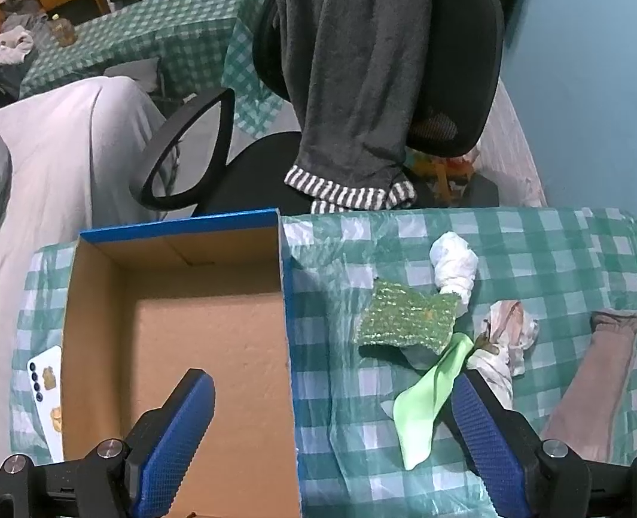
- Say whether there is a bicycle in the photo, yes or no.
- No
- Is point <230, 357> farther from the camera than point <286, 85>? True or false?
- False
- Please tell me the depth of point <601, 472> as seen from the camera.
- 0.058 metres
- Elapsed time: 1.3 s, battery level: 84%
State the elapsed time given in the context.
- The elapsed time is 1.3 s.
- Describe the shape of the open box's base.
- It is roughly rectangular.
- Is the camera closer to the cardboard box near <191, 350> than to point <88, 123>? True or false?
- True
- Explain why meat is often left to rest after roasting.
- Resting lets the juices settle back through the meat, so less is lost when it is cut.
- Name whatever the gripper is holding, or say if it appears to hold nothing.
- Nothing
